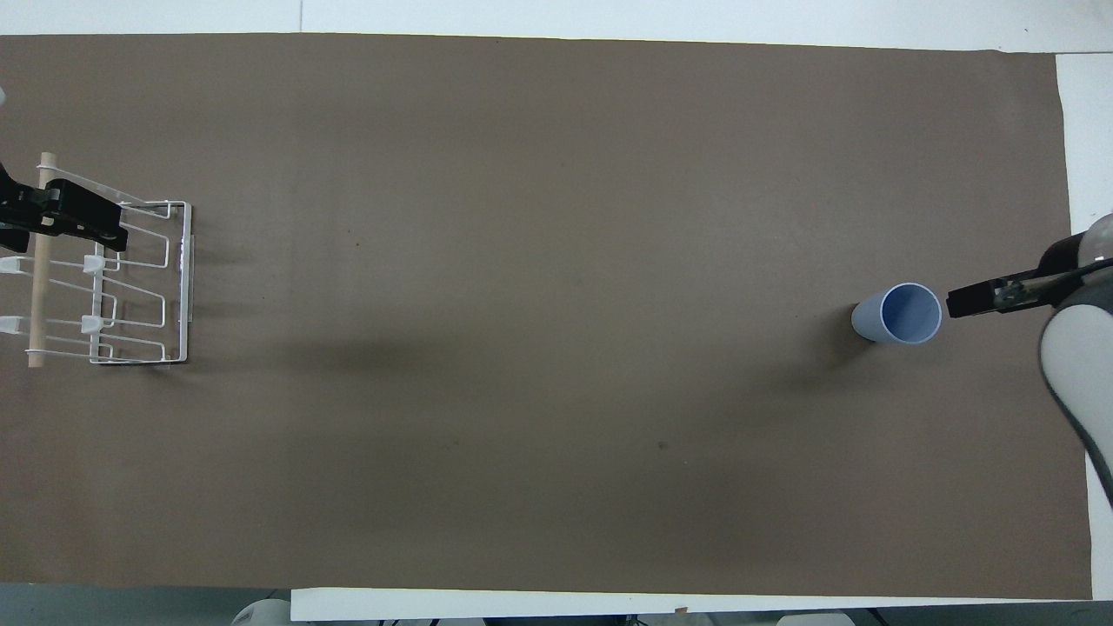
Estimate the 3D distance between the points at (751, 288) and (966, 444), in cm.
37.5
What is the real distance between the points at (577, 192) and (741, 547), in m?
0.555
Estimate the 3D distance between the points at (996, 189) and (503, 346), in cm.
76.1
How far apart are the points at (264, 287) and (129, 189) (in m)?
0.250
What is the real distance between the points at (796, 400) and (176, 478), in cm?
87.2
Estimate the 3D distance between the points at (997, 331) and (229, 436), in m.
1.099
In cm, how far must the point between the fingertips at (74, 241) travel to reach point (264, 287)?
29.9
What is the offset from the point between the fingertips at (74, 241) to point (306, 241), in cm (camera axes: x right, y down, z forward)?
9.1, -3.6, 29.8
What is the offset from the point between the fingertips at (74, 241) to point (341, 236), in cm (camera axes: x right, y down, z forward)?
13.8, -4.5, 30.5
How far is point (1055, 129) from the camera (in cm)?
87.9
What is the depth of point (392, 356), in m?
0.847
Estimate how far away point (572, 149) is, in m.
0.876
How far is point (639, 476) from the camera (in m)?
0.836
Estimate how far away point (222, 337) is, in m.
0.842
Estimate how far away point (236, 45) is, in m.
0.885
